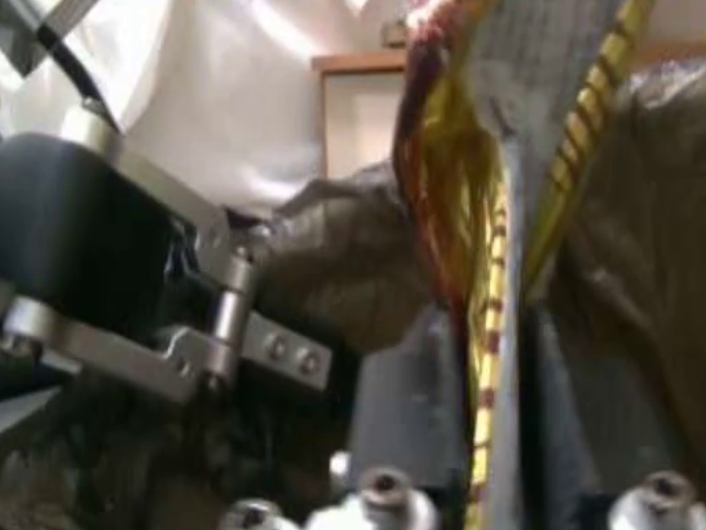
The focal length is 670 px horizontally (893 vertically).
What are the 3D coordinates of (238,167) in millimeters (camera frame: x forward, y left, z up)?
(809, 132, 84)

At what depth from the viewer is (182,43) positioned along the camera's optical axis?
76.7cm

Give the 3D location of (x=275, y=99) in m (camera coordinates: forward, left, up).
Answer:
(0.827, 0.090, 0.147)

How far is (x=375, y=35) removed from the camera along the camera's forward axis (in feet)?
2.820

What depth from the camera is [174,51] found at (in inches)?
29.63

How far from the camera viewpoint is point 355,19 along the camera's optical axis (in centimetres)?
84.8

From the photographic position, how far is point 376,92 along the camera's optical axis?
0.697 m

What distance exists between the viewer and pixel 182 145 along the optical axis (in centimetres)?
77.7

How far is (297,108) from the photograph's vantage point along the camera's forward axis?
839mm

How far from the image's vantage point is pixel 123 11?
683 mm

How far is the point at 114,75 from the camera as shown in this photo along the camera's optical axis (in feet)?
2.261
